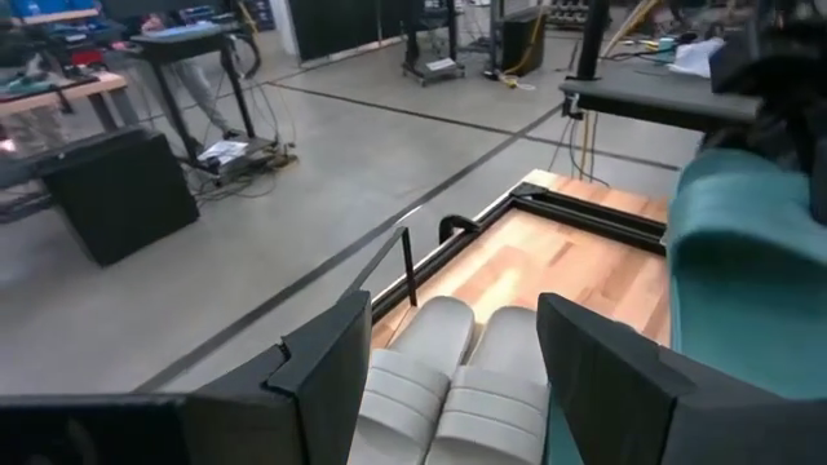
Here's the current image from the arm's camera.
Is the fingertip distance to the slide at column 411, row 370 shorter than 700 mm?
Yes.
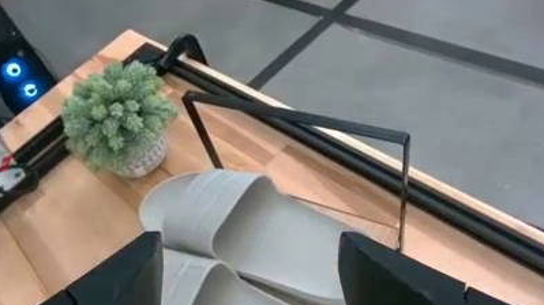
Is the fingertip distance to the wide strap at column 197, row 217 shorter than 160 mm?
No.
